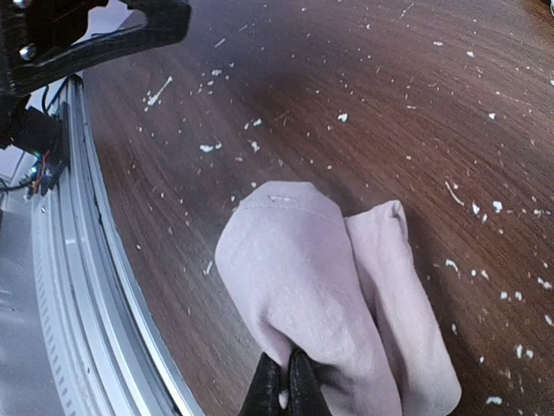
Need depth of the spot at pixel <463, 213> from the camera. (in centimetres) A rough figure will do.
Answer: Roughly 10 cm.
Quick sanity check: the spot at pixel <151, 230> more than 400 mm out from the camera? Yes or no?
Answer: No.
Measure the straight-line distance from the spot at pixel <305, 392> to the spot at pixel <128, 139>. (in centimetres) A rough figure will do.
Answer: Roughly 24 cm.
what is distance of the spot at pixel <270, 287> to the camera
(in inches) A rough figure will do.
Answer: Roughly 3 in.
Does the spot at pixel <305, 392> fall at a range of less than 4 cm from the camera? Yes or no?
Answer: No.
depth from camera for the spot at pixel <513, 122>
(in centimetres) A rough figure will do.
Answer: Roughly 10 cm.
